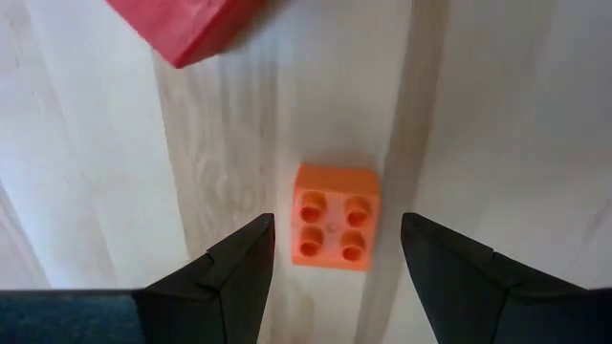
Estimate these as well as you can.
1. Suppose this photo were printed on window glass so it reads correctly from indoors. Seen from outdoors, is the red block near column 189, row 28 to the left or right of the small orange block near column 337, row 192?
right
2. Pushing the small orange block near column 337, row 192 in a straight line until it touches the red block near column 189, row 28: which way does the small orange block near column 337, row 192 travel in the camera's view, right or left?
left
